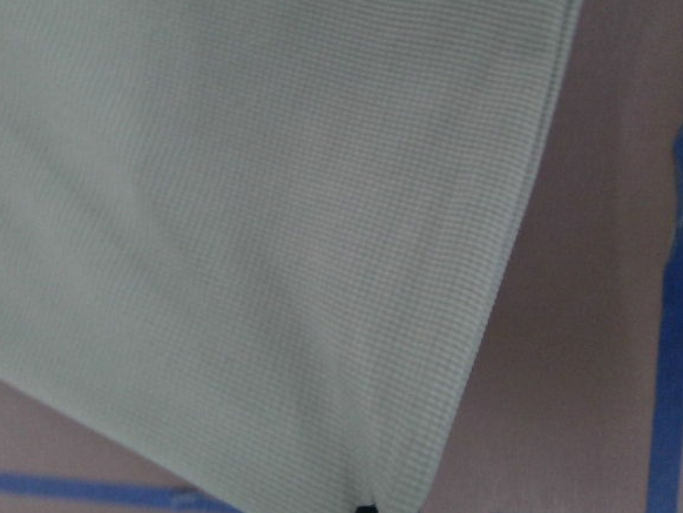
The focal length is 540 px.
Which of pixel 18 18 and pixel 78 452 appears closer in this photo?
pixel 18 18

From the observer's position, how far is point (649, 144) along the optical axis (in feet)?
0.546

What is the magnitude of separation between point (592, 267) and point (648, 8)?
0.079 metres

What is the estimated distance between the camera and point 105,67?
0.637 ft

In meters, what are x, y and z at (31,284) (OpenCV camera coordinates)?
(-0.121, 0.011, 0.211)

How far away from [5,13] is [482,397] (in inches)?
8.71

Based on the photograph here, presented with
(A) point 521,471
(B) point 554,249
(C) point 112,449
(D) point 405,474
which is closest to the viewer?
(D) point 405,474

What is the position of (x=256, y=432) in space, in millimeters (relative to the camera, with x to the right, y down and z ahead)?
(-29, 60, 187)

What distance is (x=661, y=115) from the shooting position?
164 mm

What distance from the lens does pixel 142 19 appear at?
189 mm

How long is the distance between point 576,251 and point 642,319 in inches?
1.27

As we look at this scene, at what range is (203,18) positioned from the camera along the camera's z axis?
185mm

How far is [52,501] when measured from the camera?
24.9 centimetres

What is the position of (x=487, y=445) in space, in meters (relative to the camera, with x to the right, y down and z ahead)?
(0.054, 0.070, 0.202)

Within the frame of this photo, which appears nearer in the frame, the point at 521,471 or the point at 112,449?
the point at 521,471

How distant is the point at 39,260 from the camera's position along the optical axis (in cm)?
20.9

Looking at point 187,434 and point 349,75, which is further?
point 187,434

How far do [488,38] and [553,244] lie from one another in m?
0.069

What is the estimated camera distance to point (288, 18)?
0.179 m

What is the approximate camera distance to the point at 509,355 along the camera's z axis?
191 millimetres

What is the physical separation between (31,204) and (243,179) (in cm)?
8.6

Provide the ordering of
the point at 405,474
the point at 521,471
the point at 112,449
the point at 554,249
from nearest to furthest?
the point at 405,474 → the point at 554,249 → the point at 521,471 → the point at 112,449

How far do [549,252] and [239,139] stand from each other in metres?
0.112
